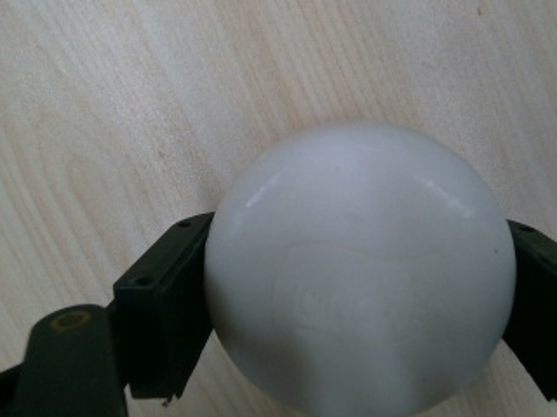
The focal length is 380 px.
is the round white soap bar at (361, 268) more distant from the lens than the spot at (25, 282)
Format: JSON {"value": false}
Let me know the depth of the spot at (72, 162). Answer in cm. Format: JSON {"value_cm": 11.3}
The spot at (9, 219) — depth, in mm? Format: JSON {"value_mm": 117}
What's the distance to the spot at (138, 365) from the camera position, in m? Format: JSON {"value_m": 0.070}
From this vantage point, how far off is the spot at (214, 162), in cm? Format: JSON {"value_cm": 10.9}
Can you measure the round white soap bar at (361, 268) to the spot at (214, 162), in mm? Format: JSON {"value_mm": 59}
